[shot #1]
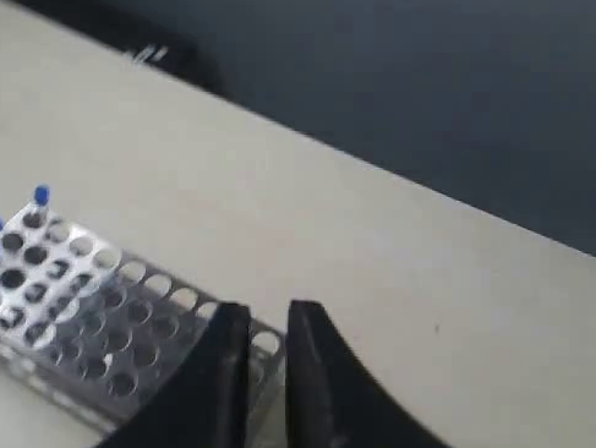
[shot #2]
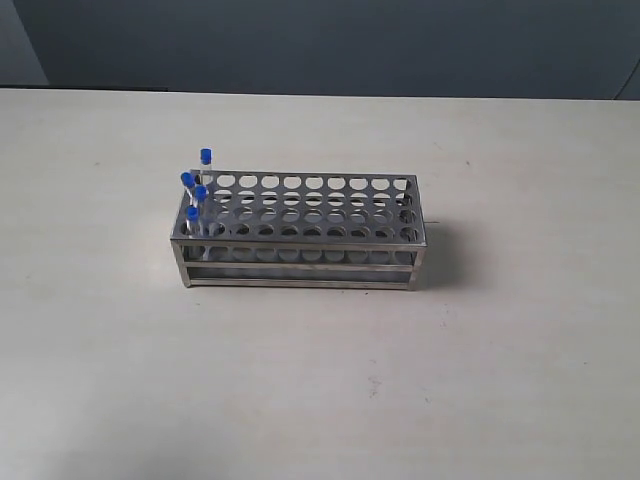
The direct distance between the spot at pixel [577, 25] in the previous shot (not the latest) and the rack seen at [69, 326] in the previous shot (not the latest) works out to 67.7 centimetres.
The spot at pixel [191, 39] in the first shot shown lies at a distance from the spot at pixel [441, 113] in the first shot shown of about 49.6 centimetres.
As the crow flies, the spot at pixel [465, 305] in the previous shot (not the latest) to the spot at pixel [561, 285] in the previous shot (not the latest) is 11.4 centimetres.
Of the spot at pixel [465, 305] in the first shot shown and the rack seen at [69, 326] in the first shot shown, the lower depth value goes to the rack seen at [69, 326] in the first shot shown.
